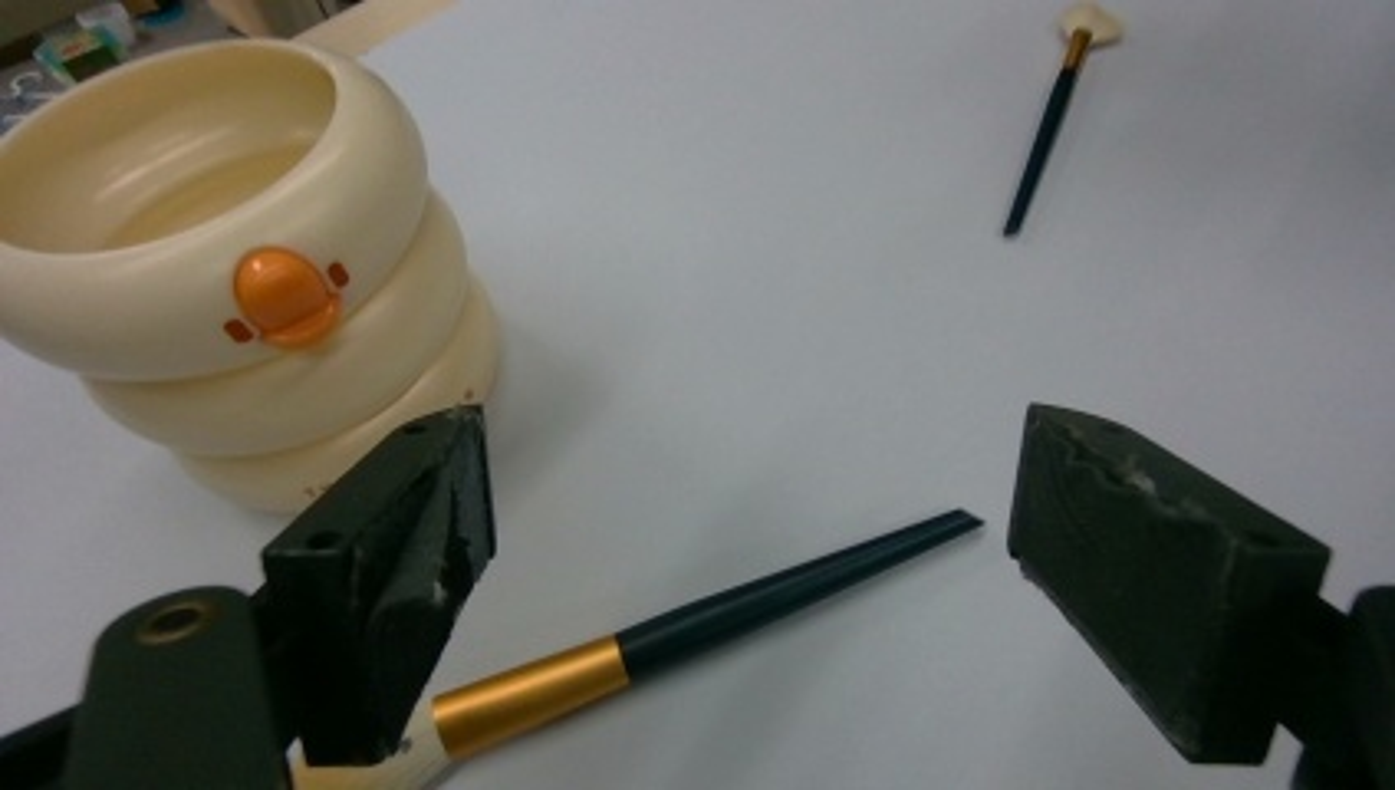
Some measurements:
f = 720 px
<question>Could you tell me how long the gold ferrule seen at <514, 699> is in the real world?
a: 154 mm
b: 83 mm
c: 285 mm
d: 45 mm</question>
<answer>d</answer>
<question>how wide the gold ferrule seen at <514, 699> is? No need to be exact.</question>
<answer>14 mm</answer>
